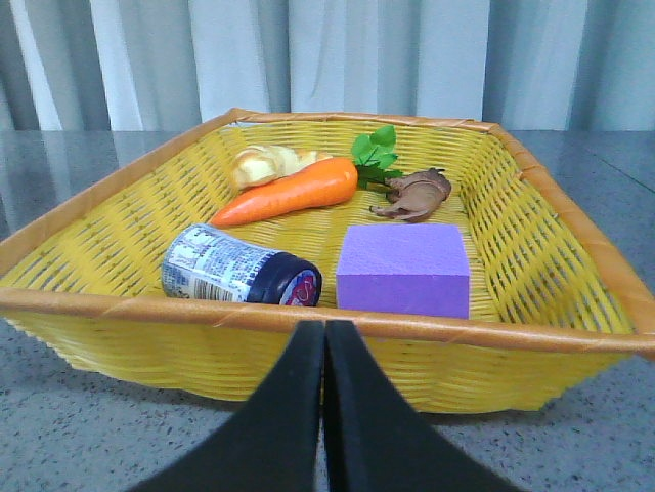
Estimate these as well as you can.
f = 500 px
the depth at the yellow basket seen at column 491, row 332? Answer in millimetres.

180 millimetres

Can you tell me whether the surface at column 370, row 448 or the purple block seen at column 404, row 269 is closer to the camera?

The surface at column 370, row 448

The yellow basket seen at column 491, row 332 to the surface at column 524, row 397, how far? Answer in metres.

0.058 metres

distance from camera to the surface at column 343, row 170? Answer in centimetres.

44.6 centimetres

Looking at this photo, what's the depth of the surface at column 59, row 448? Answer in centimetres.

23.0 centimetres

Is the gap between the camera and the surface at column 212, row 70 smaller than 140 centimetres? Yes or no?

Yes

